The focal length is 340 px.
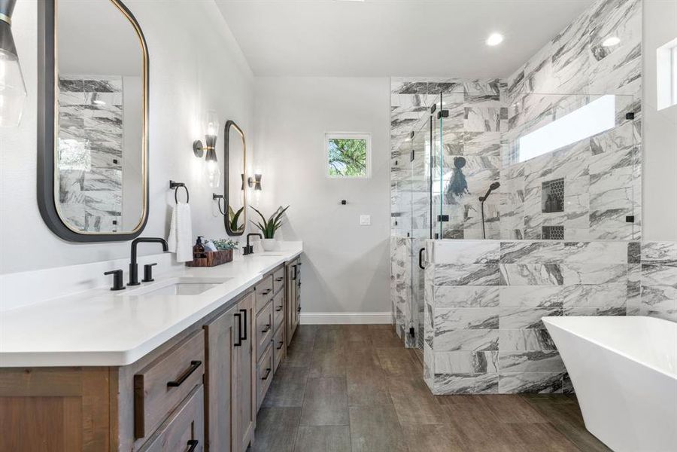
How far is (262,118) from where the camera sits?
397 cm

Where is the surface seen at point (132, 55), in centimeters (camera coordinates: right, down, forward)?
(-98, -81, 161)

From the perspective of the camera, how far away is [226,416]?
1287mm

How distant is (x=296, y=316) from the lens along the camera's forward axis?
138 inches

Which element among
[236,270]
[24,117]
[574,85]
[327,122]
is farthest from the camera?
[327,122]

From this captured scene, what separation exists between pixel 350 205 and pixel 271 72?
1.76 metres

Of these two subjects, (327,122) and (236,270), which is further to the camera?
(327,122)

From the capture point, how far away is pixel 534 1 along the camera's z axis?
8.69 ft

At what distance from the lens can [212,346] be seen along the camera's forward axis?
1143mm

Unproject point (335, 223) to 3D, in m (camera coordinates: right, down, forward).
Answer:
(-0.03, -0.03, 3.99)

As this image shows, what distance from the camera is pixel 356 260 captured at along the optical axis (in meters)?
3.99

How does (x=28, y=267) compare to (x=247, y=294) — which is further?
(x=247, y=294)

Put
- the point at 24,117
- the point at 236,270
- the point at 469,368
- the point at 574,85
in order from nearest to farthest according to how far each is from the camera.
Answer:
the point at 24,117 → the point at 236,270 → the point at 469,368 → the point at 574,85

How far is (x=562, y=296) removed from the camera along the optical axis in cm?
232

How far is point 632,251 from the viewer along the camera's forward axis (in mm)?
2299

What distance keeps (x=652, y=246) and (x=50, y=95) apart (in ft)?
10.7

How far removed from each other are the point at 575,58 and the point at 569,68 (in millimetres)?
85

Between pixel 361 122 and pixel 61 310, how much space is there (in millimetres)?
3531

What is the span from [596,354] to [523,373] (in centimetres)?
72

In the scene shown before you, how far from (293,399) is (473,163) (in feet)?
6.87

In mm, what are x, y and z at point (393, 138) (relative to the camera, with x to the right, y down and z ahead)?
(644, -1026, 3994)

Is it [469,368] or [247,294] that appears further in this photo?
[469,368]

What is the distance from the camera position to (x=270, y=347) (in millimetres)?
2201
